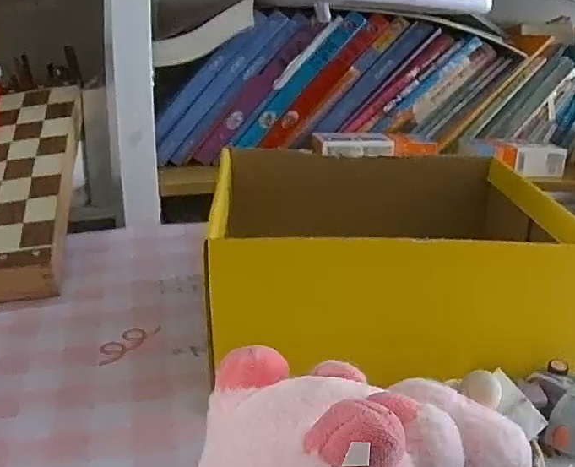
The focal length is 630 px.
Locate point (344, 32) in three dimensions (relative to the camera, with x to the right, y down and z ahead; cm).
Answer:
(6.6, -25.0, 74.9)

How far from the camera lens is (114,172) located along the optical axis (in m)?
0.71

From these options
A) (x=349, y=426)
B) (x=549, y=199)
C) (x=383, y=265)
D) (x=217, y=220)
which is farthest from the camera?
(x=549, y=199)

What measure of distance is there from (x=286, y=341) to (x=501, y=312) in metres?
0.13

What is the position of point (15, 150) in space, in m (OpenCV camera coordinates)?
(-0.276, -0.095, 0.602)

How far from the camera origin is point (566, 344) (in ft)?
1.20

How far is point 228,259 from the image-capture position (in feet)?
1.10

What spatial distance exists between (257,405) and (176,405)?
0.27 meters

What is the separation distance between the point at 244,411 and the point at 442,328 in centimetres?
23.1

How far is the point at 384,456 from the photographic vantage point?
0.12 metres

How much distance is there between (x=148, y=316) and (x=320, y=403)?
1.273 ft

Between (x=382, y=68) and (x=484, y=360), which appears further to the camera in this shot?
(x=382, y=68)

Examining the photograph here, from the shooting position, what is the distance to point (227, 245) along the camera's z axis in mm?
333

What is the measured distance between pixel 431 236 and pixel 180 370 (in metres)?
0.25

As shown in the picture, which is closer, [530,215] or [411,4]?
[530,215]

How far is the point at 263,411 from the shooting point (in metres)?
0.14

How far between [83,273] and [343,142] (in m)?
0.34

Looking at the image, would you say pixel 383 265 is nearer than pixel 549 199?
Yes

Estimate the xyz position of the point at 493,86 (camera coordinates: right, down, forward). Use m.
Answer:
(0.269, -0.207, 0.803)

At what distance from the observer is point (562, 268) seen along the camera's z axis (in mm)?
345

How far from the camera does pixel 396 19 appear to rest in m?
0.76

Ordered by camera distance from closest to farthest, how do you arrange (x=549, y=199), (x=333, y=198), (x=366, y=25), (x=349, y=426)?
(x=349, y=426) → (x=549, y=199) → (x=333, y=198) → (x=366, y=25)

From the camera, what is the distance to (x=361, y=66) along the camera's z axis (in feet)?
2.52
